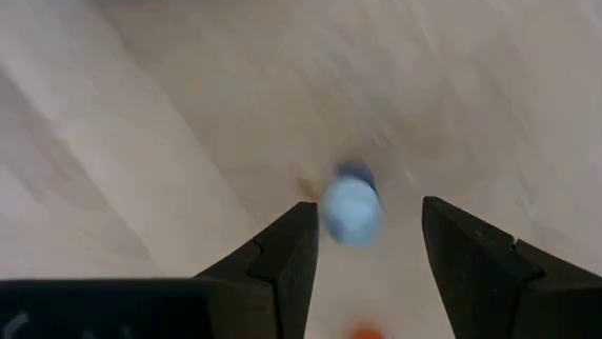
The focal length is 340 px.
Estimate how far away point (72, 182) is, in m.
0.14
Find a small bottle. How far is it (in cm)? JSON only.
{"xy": [349, 206], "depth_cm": 11.6}
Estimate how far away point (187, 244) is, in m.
0.14
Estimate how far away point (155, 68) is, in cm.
12.8
